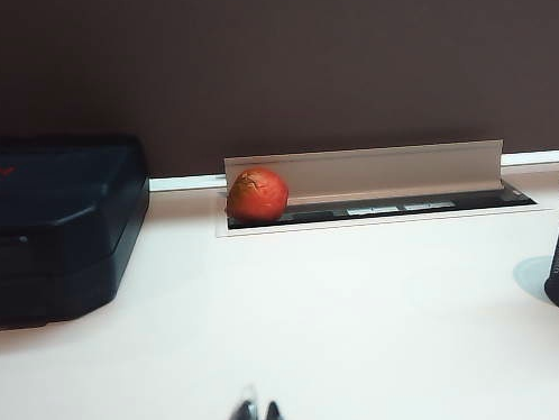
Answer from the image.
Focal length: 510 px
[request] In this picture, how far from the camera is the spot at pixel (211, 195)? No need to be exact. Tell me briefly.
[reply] Maybe 27 inches.
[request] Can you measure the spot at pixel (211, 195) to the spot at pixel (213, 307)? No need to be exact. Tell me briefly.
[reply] ~10 inches
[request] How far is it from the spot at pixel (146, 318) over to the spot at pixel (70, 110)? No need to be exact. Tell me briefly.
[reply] It's about 13 inches.
